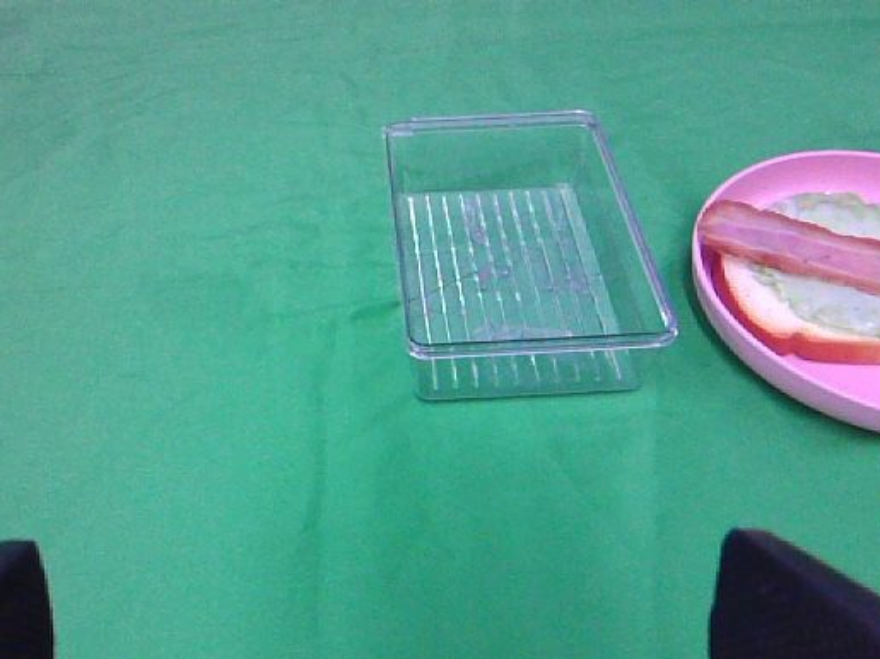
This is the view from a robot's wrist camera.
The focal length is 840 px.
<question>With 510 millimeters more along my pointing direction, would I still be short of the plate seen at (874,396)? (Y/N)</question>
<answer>N</answer>
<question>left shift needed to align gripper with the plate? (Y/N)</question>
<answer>N</answer>
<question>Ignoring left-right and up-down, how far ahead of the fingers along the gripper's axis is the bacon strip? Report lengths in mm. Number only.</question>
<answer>347</answer>
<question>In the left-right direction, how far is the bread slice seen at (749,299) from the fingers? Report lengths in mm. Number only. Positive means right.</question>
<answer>206</answer>
